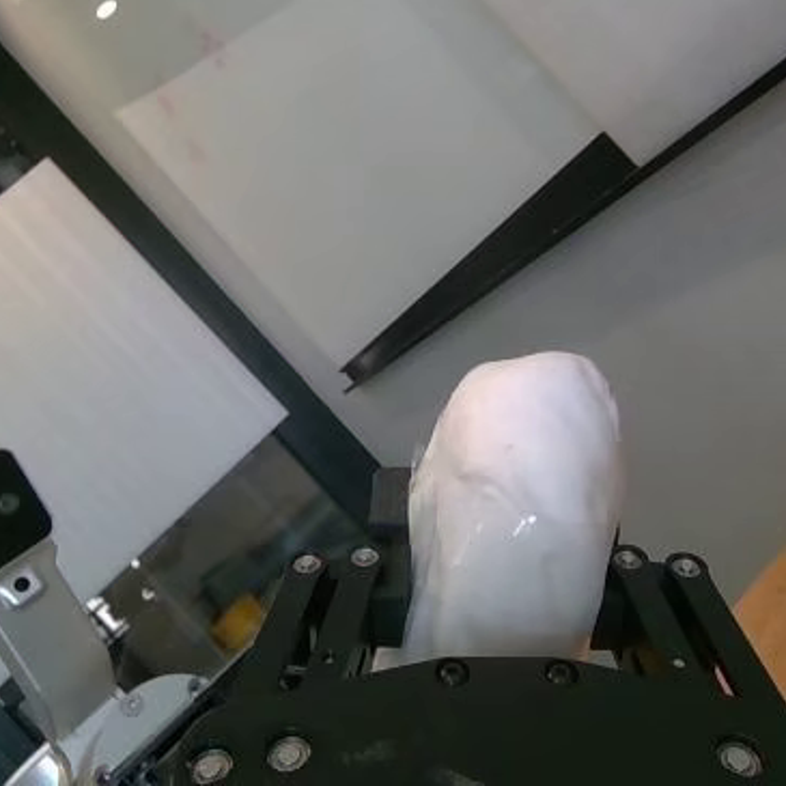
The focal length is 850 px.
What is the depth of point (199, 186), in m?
1.850
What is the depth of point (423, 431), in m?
1.856
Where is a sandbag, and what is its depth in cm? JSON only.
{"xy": [522, 494], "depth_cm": 13.5}
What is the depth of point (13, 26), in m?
2.085
